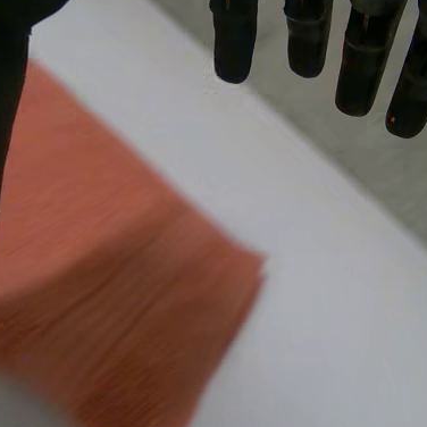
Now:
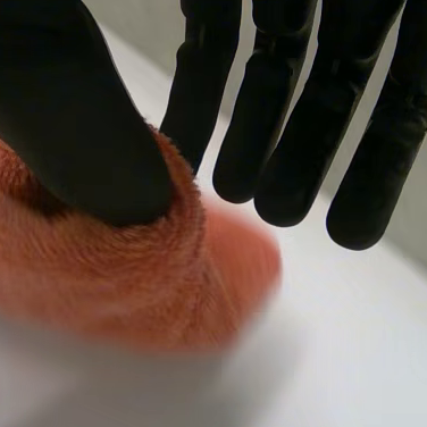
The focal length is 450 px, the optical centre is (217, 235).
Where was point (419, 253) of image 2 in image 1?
[289, 116]
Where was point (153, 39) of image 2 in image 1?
out of view
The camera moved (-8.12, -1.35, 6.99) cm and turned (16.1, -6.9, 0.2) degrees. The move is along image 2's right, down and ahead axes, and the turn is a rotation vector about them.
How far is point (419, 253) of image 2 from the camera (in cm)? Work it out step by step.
Match in image 1: (289, 116)
Lens distortion: small
With the camera's turn undone = (289, 116) rotated by (-16.1, 6.9, -0.2) degrees = (343, 244)
Disparity in x = 343 - 419 = -76 px
Pixels from centre = 343 - 217 = 126 px
Depth = (focal length * move right - pixels from centre * move ahead) / disparity = (450 * (-8.12) - 126 * 6.99) / (-76) = (-3654 - 880.74) / (-76) = -4534.74 / (-76) = 59.7 cm
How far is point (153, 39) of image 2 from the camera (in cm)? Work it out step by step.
Match in image 1: out of view, so can't triangulate
Depth by eye ≈ 73.0 cm
